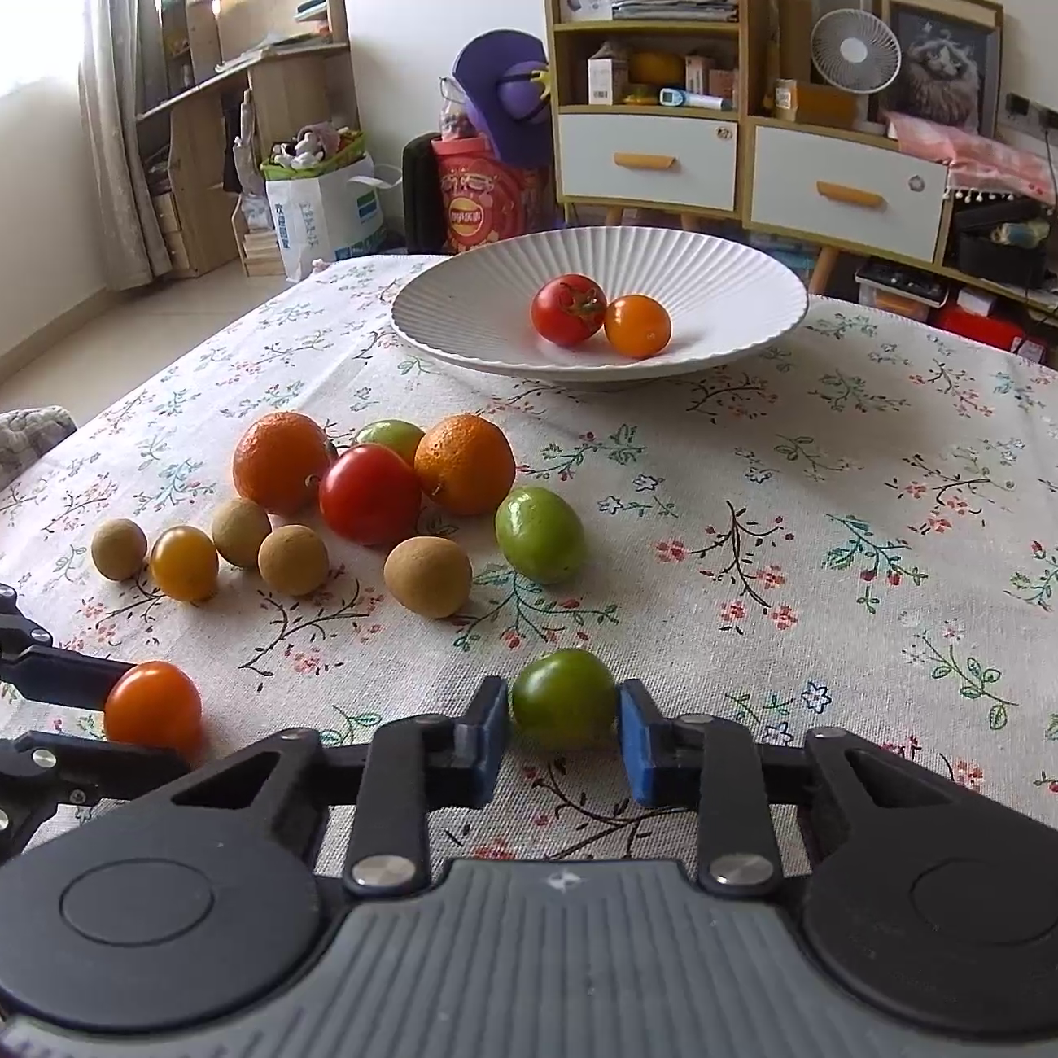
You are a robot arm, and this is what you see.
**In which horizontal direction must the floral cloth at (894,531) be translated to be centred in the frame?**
left

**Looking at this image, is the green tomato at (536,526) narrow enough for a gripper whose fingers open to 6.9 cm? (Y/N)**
Y.

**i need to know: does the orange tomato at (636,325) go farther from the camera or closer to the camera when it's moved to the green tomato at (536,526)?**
closer

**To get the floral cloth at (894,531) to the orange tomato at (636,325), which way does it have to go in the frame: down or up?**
up

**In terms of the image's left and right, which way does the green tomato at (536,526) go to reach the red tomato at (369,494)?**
left

